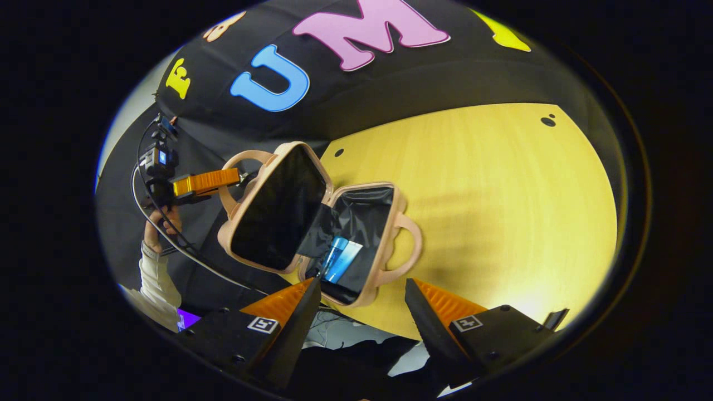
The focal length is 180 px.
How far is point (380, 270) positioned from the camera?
0.320 metres

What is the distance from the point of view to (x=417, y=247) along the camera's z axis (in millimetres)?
320

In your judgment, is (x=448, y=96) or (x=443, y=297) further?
(x=448, y=96)

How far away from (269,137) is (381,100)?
1.929 feet

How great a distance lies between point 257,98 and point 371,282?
78.0 cm

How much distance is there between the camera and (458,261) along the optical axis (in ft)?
0.939

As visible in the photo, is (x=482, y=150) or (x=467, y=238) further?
(x=482, y=150)

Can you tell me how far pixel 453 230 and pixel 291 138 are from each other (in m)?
0.824

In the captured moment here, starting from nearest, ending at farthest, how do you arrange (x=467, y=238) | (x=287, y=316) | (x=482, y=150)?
(x=287, y=316) < (x=467, y=238) < (x=482, y=150)

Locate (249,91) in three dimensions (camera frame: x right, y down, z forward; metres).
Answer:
(-0.413, -0.491, 0.447)

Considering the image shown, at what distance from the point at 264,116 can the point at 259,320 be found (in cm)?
82.0

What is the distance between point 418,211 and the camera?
40.2 cm

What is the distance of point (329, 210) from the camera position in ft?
1.651

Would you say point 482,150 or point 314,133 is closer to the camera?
point 482,150

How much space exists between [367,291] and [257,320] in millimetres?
272

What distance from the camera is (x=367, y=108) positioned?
57.0 cm

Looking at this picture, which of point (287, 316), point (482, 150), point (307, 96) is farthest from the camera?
point (307, 96)

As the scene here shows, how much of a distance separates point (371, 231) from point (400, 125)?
0.482 m

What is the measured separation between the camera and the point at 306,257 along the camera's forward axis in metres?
0.438

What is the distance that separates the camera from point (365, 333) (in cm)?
87.0

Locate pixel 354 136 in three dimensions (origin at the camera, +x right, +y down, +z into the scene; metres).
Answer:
(-0.016, -0.358, 0.768)

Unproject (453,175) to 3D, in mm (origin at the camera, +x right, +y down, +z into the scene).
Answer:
(235, -83, 389)

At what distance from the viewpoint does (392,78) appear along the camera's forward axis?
41.1 cm
